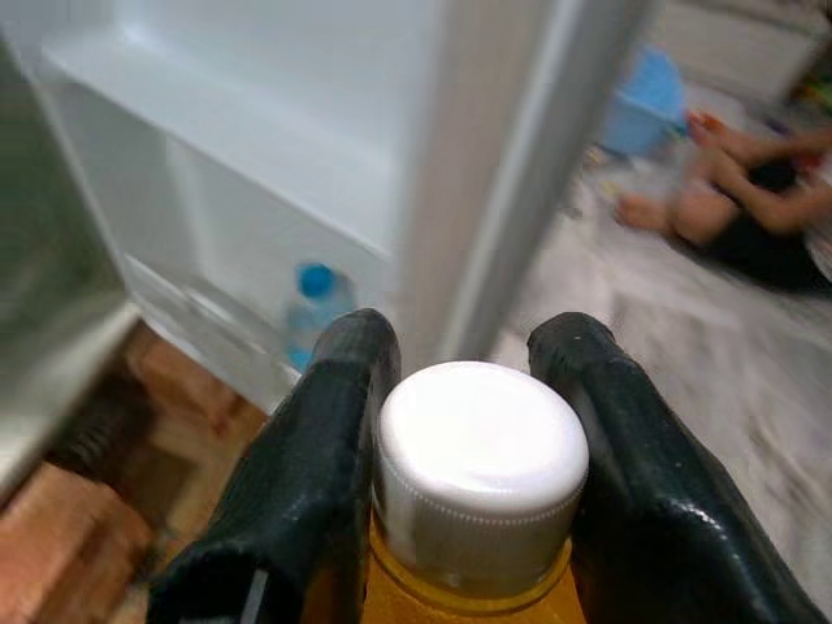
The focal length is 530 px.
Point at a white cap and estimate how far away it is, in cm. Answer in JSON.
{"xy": [484, 454], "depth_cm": 6.6}
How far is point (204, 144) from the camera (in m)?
0.331
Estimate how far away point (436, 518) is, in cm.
6.4
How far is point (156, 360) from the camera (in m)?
0.751
